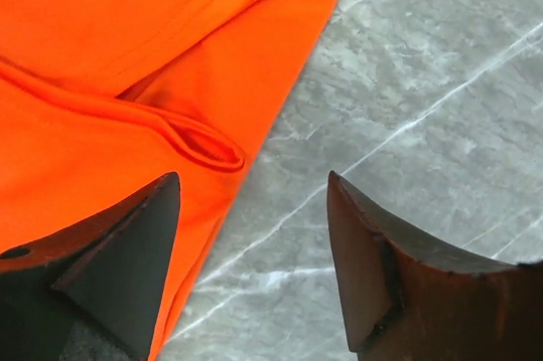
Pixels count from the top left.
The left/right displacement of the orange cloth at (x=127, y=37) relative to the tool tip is 6.2cm to the left.
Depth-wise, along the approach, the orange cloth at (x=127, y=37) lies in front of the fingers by 7.6cm.
